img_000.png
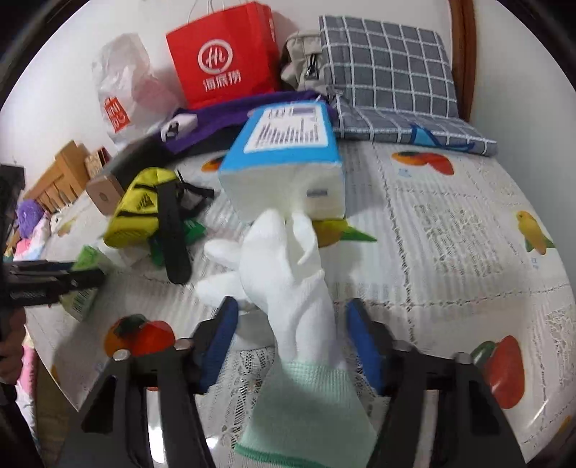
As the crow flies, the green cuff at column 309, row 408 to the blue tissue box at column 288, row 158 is fourteen centimetres.
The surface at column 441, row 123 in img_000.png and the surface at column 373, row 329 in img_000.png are thirty-six centimetres apart.
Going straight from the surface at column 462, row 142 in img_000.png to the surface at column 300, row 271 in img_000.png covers thirty-two centimetres.
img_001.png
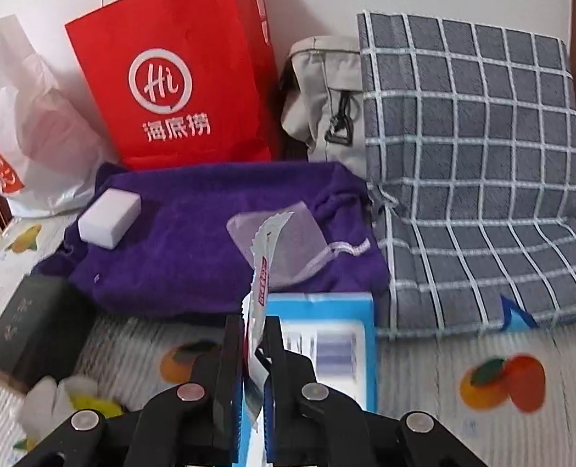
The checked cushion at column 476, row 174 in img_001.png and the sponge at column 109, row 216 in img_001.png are forty-one centimetres apart.
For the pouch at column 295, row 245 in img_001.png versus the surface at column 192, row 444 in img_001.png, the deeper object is the pouch at column 295, row 245 in img_001.png.
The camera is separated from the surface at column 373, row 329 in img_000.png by eight centimetres.
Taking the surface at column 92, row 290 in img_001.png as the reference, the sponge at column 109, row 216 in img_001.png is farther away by eight centimetres.
